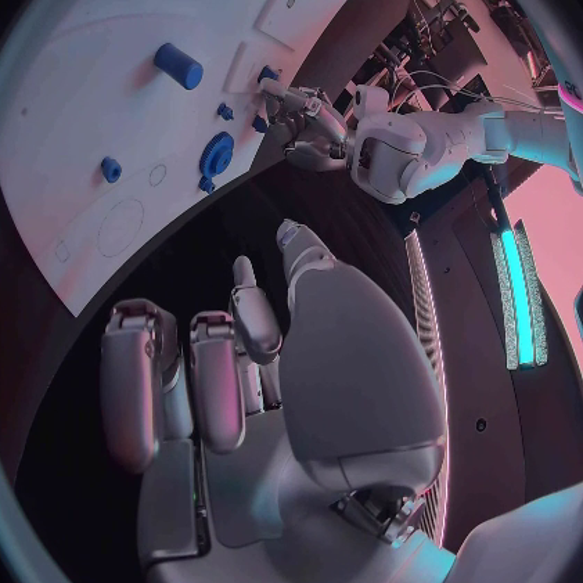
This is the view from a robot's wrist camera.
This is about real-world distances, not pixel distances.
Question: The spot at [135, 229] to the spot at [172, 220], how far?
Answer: 8.7 centimeters

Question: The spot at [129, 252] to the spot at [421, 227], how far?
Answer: 297.4 centimeters

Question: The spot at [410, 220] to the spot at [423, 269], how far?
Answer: 67.6 centimeters

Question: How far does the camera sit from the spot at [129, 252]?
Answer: 18.8 centimeters

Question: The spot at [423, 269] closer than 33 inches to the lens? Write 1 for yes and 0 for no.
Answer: 0

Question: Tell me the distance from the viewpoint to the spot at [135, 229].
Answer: 17.6 centimeters

